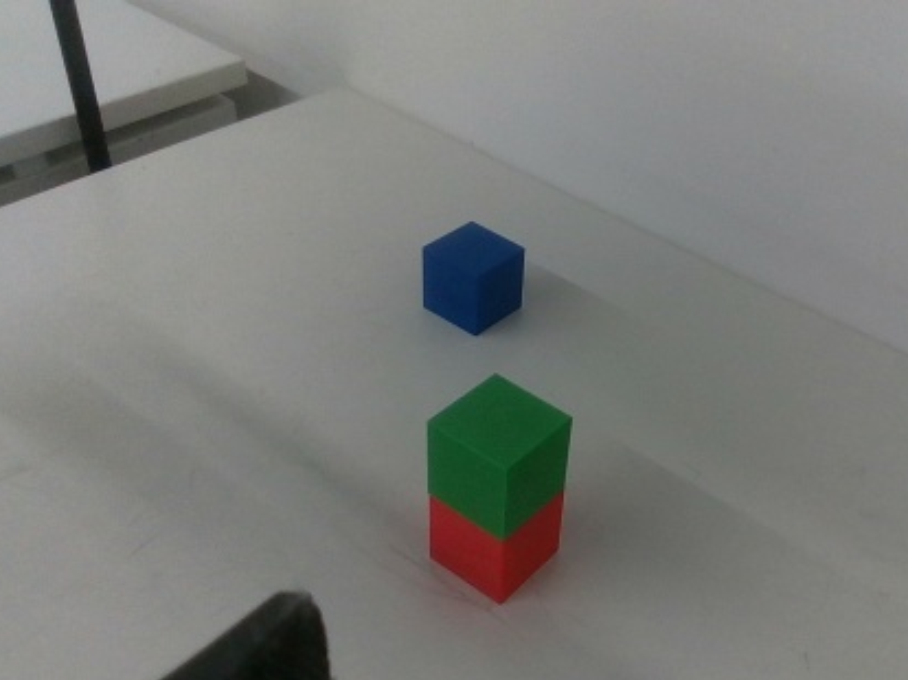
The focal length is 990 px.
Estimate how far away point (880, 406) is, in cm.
68.7
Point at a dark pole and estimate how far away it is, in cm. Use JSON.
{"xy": [101, 163], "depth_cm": 88.7}
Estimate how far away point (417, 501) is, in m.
0.569
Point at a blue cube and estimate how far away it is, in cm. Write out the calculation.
Position in the image: (472, 255)
Edges: (424, 253), (520, 301)
Apparent size = √((520 − 424)² + (301 − 253)²) = 107 px
Real size ≈ 7.7 cm
Distance = focal length × real size / apparent size = 990 × 7.7 / 107 = 71.2 cm
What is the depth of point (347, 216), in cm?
80.2
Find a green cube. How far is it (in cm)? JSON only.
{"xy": [501, 435], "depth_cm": 47.1}
